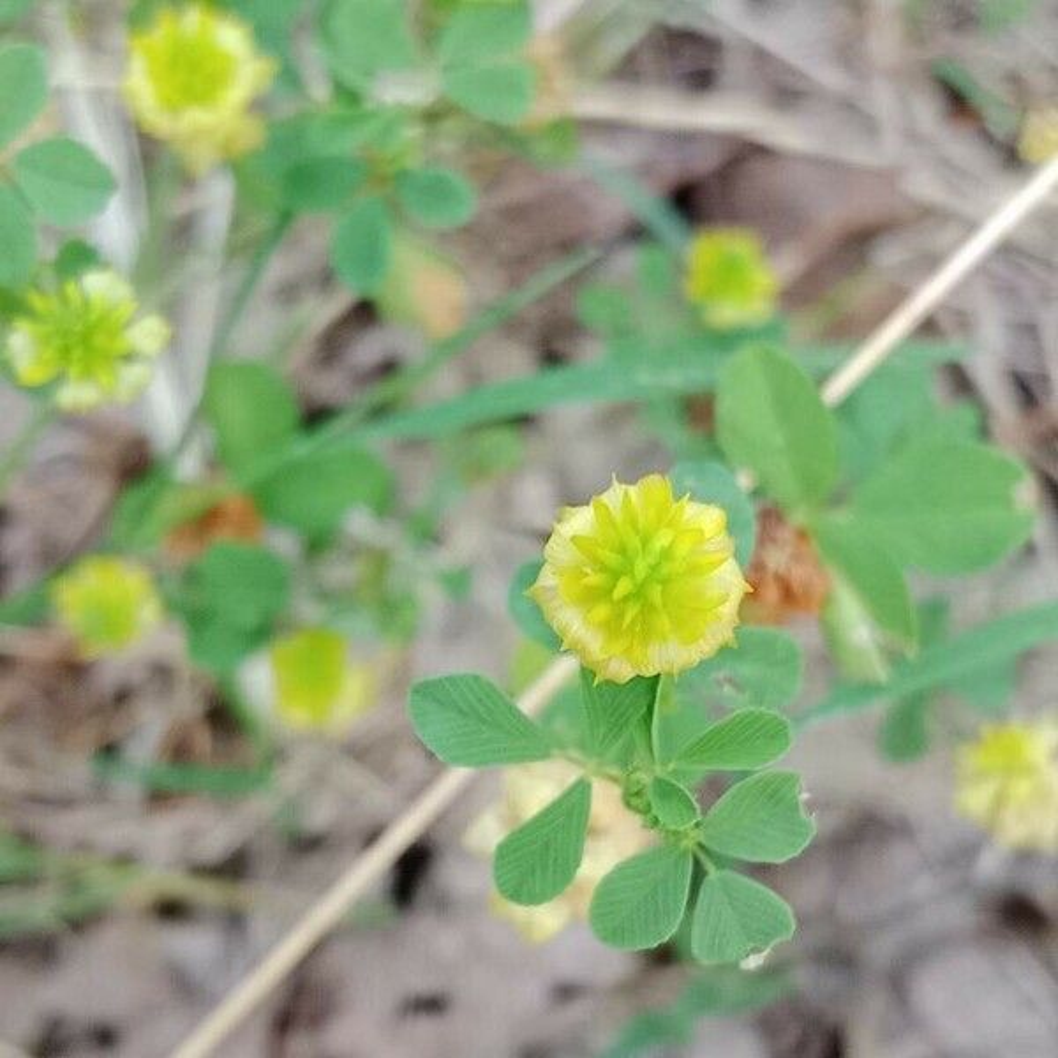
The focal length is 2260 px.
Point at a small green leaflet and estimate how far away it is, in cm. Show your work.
Position in the image: (946, 506)
Endpoints: (852, 503), (1030, 508)
Apparent size = √((1030 - 852)² + (508 - 503)²) = 178 px
True size ≈ 1.2 cm
Depth = focal length × true size / apparent size = 2260 × 1.2 / 178 = 15.2 cm
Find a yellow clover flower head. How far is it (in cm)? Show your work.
Position in the image: (640, 581)
Endpoints: (536, 581), (745, 582)
Apparent size = √((745 - 536)² + (582 - 581)²) = 209 px
True size ≈ 1.1 cm
Depth = focal length × true size / apparent size = 2260 × 1.1 / 209 = 11.9 cm
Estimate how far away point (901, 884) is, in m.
0.203
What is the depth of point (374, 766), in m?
0.210
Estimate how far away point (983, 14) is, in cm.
23.3
